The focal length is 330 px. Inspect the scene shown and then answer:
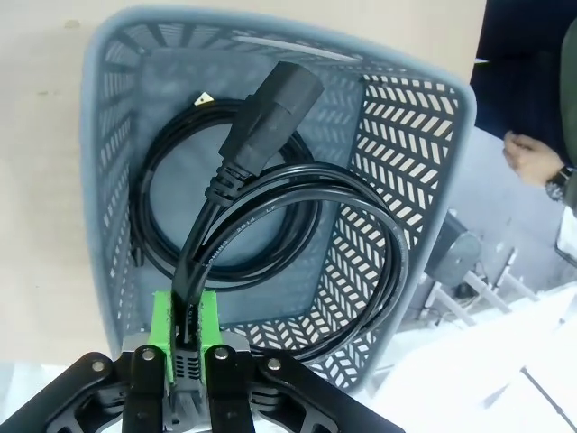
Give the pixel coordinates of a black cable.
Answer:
(297, 226)

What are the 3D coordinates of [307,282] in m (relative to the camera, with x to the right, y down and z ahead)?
(0.026, 0.061, 0.351)

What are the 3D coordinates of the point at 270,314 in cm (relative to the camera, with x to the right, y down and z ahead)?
(-1.4, 9.7, 35.7)

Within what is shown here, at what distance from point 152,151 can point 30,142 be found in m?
0.132

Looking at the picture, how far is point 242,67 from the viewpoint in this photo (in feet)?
0.772

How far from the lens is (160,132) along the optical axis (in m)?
0.237

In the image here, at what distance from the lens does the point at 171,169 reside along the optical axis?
261 mm

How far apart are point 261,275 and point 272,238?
0.036 m

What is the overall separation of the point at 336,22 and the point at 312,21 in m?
0.020

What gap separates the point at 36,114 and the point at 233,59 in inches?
7.14

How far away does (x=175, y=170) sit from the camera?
0.262 m

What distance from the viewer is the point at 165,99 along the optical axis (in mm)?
231

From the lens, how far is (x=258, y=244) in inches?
12.07

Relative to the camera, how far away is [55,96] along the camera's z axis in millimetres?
218

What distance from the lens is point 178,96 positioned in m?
0.233
